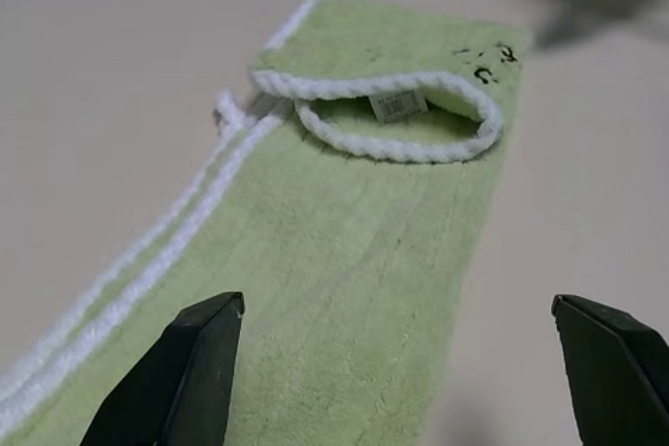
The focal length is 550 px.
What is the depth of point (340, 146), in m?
0.247
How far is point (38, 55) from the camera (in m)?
0.328
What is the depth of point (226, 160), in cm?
24.9
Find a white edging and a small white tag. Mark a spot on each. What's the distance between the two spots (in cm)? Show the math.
White edging: at (305, 90), depth ≈ 25.6 cm
Small white tag: at (392, 107), depth ≈ 26.2 cm
Gap across the image ≈ 4.2 cm
Depth gap = 26.2 - 25.6 = 0.6 cm
Total distance = √(gap across the image² + depth gap²) = √(4.2² + 0.6²) = 4.2 cm
